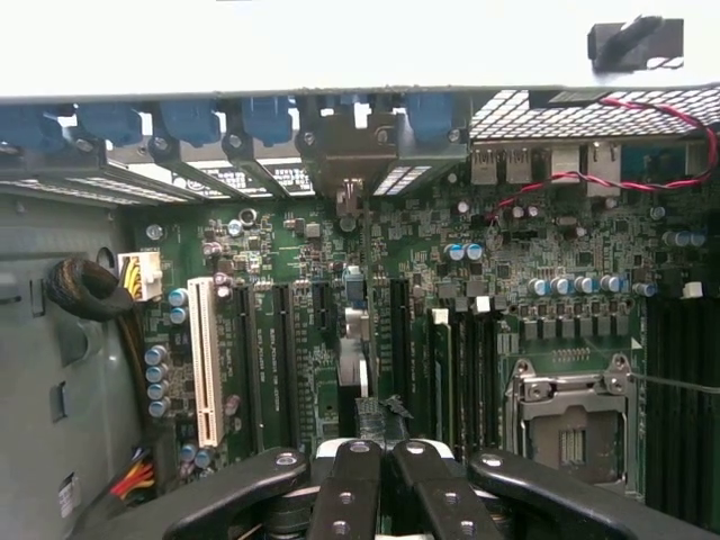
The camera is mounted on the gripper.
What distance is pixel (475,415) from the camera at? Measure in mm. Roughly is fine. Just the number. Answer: 241
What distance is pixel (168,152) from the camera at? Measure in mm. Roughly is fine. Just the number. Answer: 122
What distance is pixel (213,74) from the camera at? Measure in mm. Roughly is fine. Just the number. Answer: 81
